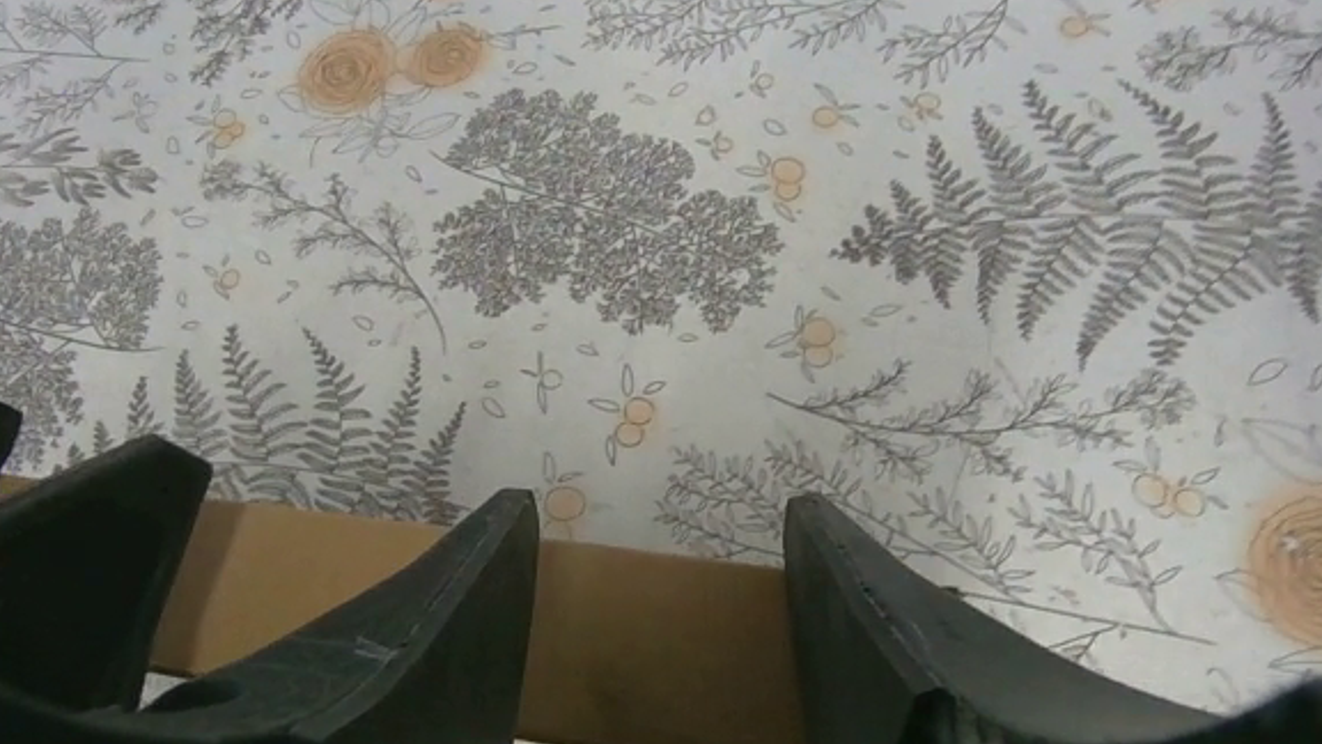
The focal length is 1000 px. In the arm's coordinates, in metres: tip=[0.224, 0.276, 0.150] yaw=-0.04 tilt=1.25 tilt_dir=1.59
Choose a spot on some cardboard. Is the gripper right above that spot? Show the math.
Cardboard: at (657, 664)
Going straight down, the gripper lands at: (759, 640)
Error right in the image ≈ -0.002 m
Error up in the image ≈ -0.020 m
Image right, in the arm's axes = (cos(yaw), sin(yaw)) = (cos(-0.04), sin(-0.04)) = (0.999, -0.040)
Image up, in the arm's axes = (-sin(yaw), cos(yaw)) = (0.040, 0.999)
Move = error right × image right + error up × image up = -0.002 × (0.999, -0.040) + (-0.020) × (0.040, 0.999) = (-0.003, -0.020) m
Goal = tip + move = (0.224, 0.276) + (-0.003, -0.020) = (0.221, 0.256) m
Length of the move = √((-0.003)² + (-0.020)²) = 0.02022 m
Lined up (within 0.02 m)? 0.02022 ≥ 0.02, so no
